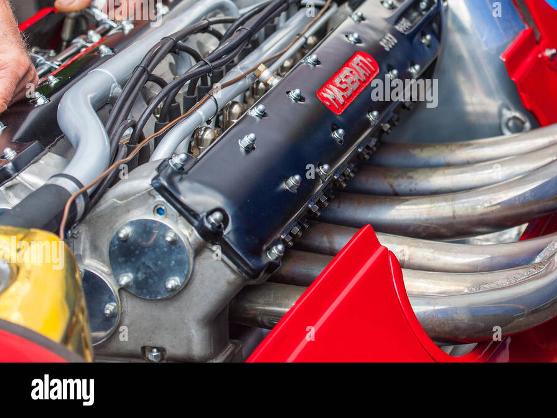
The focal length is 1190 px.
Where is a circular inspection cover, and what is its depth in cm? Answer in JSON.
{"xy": [149, 259], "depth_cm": 104.3}
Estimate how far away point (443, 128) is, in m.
1.313
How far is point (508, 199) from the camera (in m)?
1.165
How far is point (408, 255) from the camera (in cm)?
114.7
